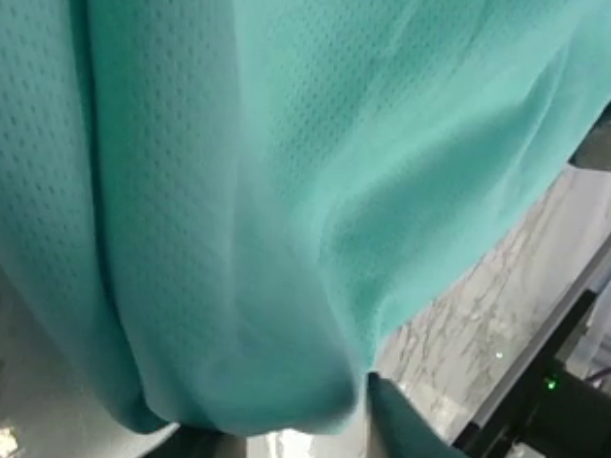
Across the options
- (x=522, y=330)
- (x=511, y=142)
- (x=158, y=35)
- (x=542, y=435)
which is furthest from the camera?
(x=542, y=435)

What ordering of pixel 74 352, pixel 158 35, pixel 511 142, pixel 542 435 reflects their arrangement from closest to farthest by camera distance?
pixel 158 35
pixel 74 352
pixel 511 142
pixel 542 435

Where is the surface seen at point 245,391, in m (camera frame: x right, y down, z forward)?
(-0.010, 0.026, 0.119)

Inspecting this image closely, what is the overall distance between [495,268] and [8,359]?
24.5cm

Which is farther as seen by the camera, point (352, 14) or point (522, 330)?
point (522, 330)

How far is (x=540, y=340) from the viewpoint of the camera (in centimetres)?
50.6

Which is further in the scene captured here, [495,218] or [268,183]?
[495,218]

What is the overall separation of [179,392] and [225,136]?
0.132 feet

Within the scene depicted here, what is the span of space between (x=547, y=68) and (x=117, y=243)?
116mm

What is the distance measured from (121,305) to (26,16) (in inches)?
1.63

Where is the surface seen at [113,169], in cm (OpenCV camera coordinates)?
(-2.3, -0.7, 9.3)

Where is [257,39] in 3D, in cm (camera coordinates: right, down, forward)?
(-0.7, -2.7, 11.1)

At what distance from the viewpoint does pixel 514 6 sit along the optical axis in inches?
5.59

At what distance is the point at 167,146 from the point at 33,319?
0.119 ft

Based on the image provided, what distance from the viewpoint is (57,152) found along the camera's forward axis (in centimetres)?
8.6

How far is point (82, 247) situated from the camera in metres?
0.10

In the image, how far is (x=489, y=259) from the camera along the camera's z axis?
30.2 centimetres

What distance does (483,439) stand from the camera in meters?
0.48

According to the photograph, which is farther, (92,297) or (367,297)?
(367,297)

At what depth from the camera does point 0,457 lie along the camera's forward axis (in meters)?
0.12

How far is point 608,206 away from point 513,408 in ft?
0.48

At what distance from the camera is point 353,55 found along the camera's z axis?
12.7 cm

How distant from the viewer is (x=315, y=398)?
0.13m
